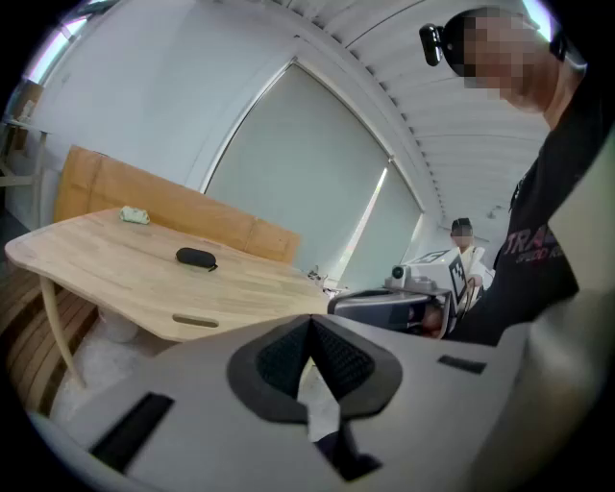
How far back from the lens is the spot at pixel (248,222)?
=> ~959mm
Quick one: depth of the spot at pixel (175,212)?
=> ~678mm
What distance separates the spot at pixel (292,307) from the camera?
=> ~572mm
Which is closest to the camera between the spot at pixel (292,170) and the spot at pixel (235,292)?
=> the spot at pixel (235,292)
